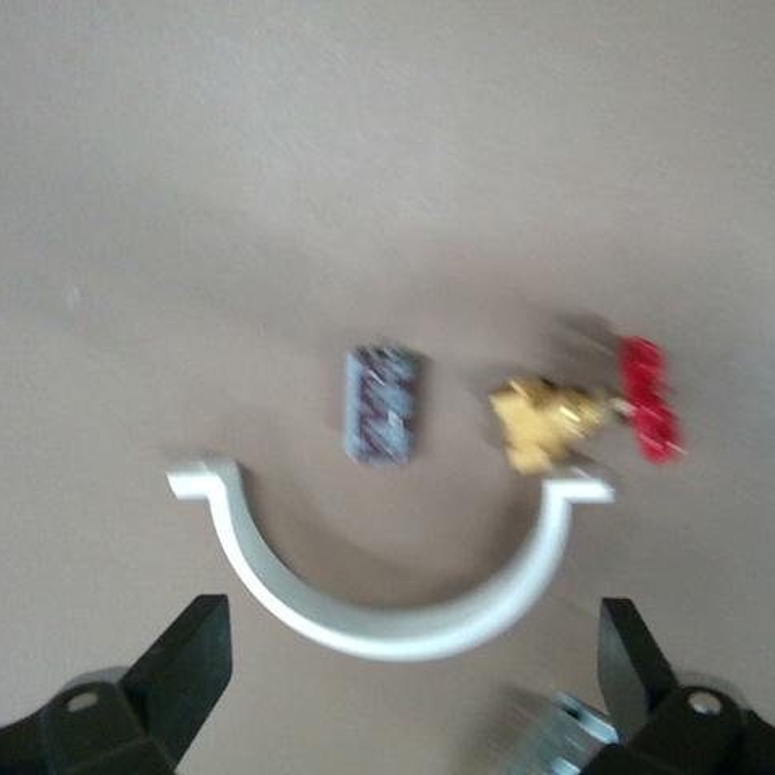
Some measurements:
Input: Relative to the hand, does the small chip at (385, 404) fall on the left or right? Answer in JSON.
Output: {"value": "left"}
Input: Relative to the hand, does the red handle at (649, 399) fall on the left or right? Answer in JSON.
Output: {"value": "right"}
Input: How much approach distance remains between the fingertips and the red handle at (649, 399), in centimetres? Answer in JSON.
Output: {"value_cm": 8}
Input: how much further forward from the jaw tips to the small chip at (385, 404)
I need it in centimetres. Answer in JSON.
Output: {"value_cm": 11}
